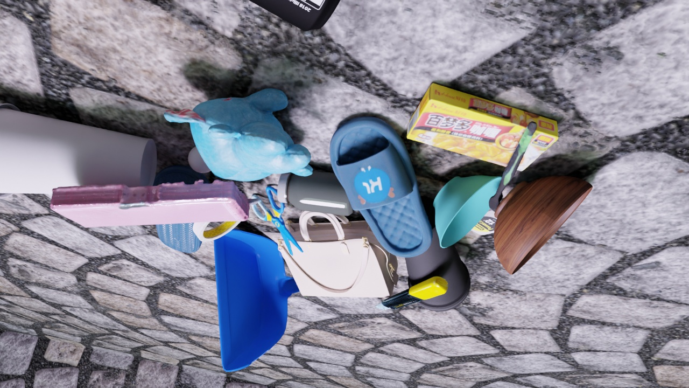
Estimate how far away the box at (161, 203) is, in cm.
68.3
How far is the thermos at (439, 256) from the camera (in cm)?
78.7
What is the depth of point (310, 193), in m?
0.679
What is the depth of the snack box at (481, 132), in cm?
56.4
